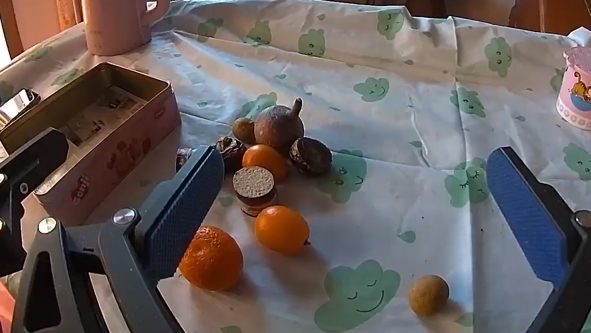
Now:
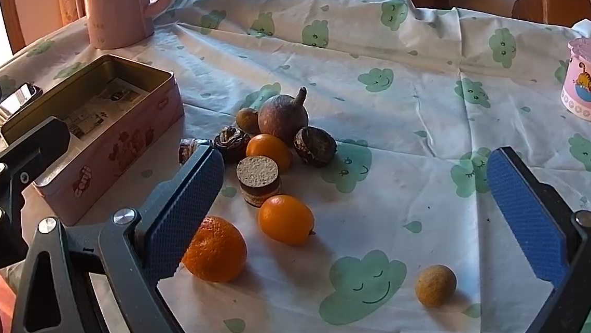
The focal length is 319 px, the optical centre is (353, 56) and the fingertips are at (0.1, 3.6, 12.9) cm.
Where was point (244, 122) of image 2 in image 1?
[240, 132]
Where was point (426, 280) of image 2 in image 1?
[419, 290]
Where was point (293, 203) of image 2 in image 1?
[288, 214]
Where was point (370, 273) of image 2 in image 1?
[364, 282]
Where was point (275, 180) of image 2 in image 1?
[271, 190]
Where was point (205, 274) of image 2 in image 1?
[202, 282]
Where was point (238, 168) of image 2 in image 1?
[235, 178]
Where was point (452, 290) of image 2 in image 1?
[445, 299]
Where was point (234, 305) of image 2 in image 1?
[231, 312]
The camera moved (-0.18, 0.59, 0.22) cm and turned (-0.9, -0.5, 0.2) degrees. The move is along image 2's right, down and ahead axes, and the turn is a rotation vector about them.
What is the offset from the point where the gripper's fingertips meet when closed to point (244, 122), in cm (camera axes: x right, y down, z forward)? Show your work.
In image 1: (240, 132)
Lens distortion: small
With the camera's turn undone = (240, 132) rotated by (0.9, 0.5, -0.2) degrees = (244, 127)
Shift in y = 127 - 122 = 5 px, too small to triangulate
Depth by eye: about 29.2 cm
Right of the camera: about -10.6 cm
Down from the camera: about 6.4 cm
From the fingertips = (right, down, depth) - fingertips = (-10.6, 6.4, 29.2) - (0.1, 3.6, 12.9) = (-10.7, 2.8, 16.3) cm
If I closed now, would that point be between the fingertips? no
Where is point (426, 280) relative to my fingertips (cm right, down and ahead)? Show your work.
In image 1: (419, 290)
Lens distortion: too large to triangulate
Depth by eye: about 15.6 cm
Right of the camera: about 4.4 cm
Down from the camera: about 13.7 cm
From the fingertips = (right, down, depth) - fingertips = (4.4, 13.7, 15.6) - (0.1, 3.6, 12.9) = (4.3, 10.1, 2.7) cm
If I closed now, would that point be between the fingertips? no
